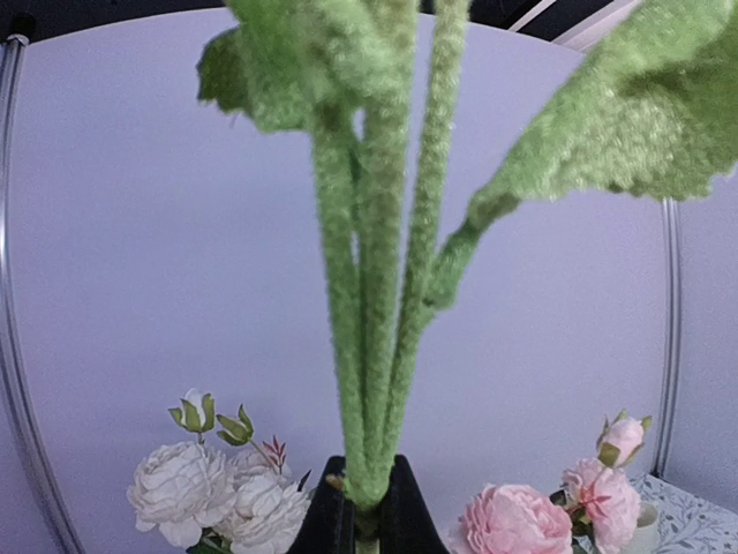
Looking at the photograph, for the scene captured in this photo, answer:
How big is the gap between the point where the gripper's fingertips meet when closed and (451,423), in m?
0.510

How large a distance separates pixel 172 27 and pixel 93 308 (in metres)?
0.405

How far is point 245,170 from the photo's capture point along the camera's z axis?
1.565 ft

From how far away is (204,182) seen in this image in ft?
1.521

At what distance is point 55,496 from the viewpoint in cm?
38.2

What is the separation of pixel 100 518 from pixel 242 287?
425 millimetres

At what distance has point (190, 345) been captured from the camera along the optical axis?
45.9 cm

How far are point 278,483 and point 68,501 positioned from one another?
457mm

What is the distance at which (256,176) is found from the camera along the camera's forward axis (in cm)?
48.1

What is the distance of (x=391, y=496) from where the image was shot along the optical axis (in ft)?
0.238

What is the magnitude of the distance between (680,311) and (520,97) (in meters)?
0.587

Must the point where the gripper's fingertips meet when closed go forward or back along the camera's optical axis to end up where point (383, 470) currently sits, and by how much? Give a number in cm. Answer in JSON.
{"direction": "back", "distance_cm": 2.0}

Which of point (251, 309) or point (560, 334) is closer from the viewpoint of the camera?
point (251, 309)

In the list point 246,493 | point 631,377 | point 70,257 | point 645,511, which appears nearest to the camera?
point 246,493

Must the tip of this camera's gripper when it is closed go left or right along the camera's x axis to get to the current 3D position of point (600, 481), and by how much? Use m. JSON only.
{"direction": "right", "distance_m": 0.154}

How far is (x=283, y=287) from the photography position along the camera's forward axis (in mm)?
491

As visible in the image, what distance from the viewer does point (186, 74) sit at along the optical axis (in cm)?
45.1

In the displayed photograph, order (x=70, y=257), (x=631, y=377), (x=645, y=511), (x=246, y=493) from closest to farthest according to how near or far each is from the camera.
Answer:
(x=246, y=493) → (x=70, y=257) → (x=645, y=511) → (x=631, y=377)

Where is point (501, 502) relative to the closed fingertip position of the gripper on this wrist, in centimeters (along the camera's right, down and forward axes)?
(7.8, 8.2, 9.9)

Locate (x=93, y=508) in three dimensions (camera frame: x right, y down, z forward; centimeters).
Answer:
(-39.9, 34.7, 41.0)

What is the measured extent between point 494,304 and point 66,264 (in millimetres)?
609

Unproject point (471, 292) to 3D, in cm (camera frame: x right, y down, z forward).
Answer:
(15.4, 3.0, 56.1)

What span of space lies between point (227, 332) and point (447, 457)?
37.7 centimetres

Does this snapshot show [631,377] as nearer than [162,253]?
No

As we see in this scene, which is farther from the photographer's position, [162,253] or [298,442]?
[298,442]

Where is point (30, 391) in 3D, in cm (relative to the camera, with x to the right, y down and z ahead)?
(-46.6, 16.6, 39.1)

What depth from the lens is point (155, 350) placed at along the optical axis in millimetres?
446
